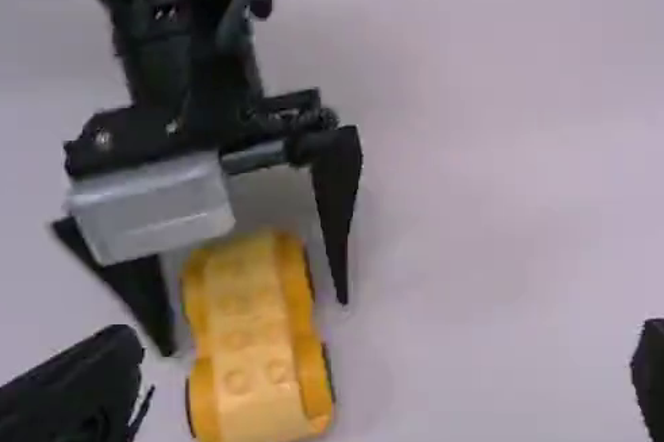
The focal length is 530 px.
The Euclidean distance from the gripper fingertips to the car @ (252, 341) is 141 millimetres.
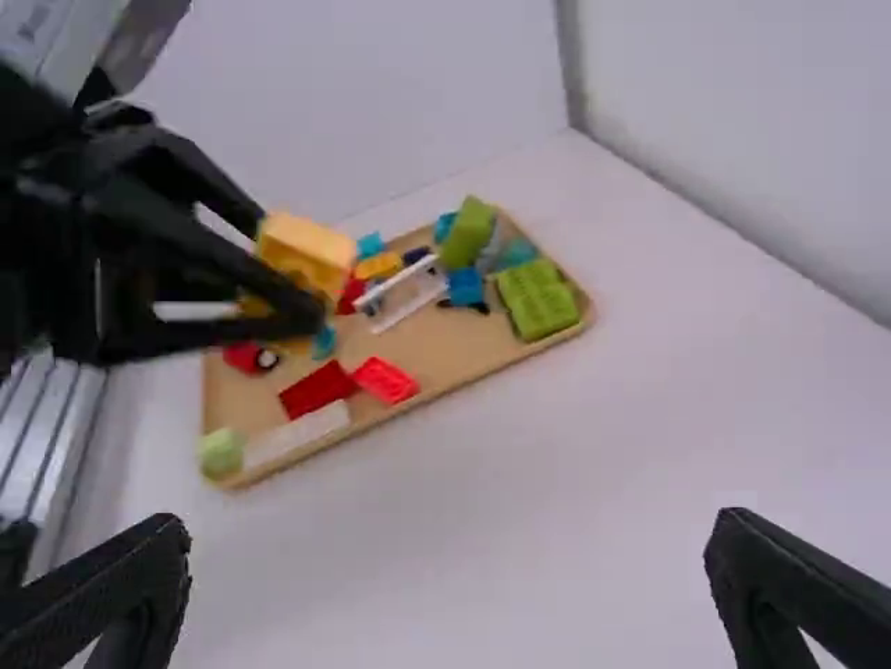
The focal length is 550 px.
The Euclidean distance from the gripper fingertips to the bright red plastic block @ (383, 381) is 401 millimetres.
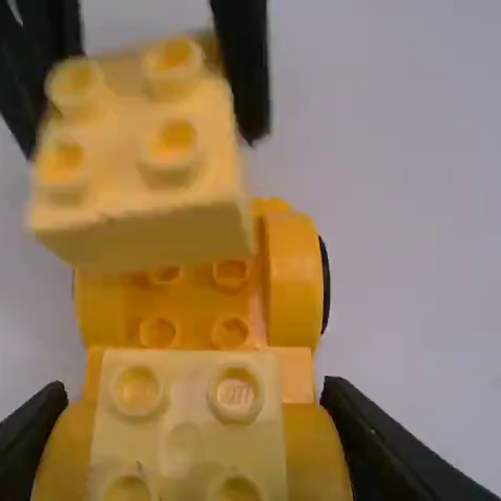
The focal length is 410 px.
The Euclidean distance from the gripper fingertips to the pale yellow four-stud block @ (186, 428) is 25 millimetres.
